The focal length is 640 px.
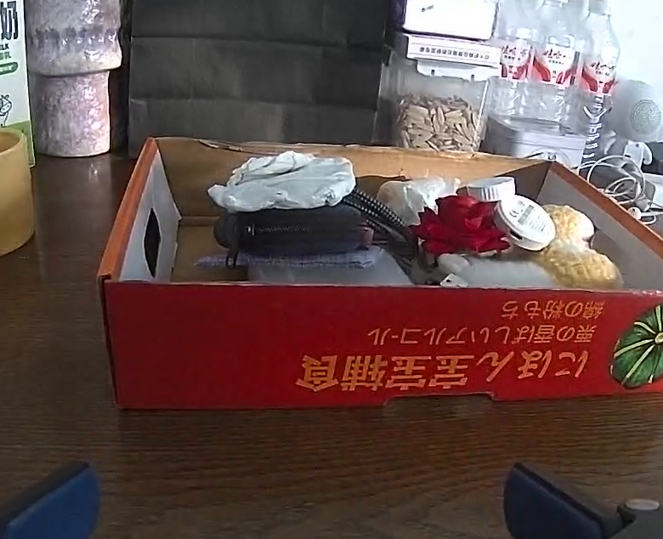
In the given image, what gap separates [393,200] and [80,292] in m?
0.223

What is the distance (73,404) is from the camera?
0.289m

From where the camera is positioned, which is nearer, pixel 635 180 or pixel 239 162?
pixel 239 162

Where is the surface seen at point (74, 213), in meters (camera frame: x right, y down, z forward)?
(-0.213, -0.049, 0.497)

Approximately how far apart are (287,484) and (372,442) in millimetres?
50

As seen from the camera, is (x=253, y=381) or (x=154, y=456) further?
(x=253, y=381)

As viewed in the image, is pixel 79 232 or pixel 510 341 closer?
pixel 510 341

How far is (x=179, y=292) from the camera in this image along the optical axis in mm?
258

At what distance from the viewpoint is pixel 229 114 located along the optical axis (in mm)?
631

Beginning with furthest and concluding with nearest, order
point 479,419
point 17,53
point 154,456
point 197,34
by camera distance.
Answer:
point 197,34, point 17,53, point 479,419, point 154,456

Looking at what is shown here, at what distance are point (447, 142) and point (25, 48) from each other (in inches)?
17.74

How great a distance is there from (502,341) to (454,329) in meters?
0.029

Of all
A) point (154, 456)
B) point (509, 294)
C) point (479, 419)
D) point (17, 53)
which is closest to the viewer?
point (154, 456)

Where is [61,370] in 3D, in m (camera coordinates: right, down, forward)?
(-0.142, 0.052, 0.311)

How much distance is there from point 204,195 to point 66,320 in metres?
0.163

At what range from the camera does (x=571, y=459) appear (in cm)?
28.7

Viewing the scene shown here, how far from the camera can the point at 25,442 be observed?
0.260 meters

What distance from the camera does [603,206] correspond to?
1.424ft

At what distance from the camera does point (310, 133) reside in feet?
2.120

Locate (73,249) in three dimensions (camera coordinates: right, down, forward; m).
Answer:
(-0.188, -0.016, 0.439)

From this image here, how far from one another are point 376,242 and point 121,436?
18.1 centimetres

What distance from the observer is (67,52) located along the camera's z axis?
566 millimetres

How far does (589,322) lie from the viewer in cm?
30.4
